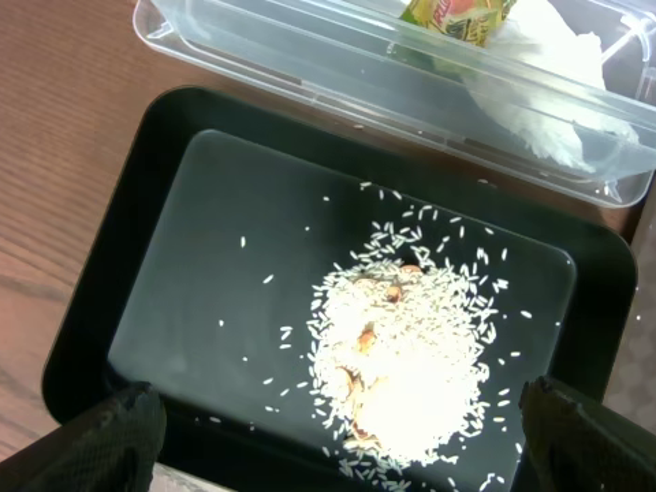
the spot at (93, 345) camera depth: 250 millimeters.
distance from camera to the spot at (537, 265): 261 millimeters.
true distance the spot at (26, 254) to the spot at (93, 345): 75 millimeters.
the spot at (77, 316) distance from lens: 231 millimeters.
